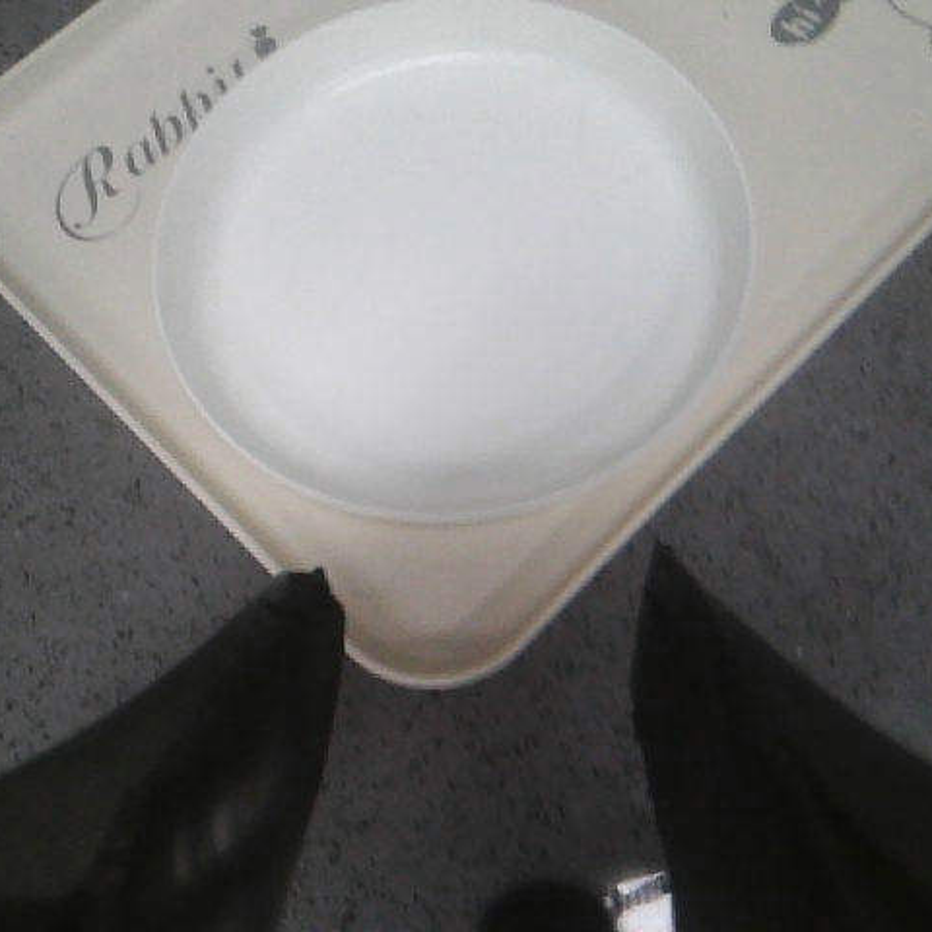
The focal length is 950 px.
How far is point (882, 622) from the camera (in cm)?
26.8
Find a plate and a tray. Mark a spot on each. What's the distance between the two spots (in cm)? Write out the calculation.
Plate: at (455, 237), depth ≈ 31.1 cm
Tray: at (868, 111), depth ≈ 32.1 cm
Offset in the image plane ≈ 14.5 cm
Depth offset = 32.1 - 31.1 = 1.0 cm
Straight-line distance = √(offset in the image plane² + depth offset²) = √(14.5² + 1.0²) = 14.5 cm
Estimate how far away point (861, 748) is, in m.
0.080
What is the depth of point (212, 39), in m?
0.342
